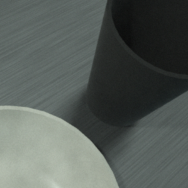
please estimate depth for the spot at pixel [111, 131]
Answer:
26.3 centimeters
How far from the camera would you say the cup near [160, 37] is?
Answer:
24.7 centimeters
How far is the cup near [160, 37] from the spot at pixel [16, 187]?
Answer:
17.1 centimeters
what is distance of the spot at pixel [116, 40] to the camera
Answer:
17.0 centimeters
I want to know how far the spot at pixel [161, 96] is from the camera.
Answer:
19.4 centimeters
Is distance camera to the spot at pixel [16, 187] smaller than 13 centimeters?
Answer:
No
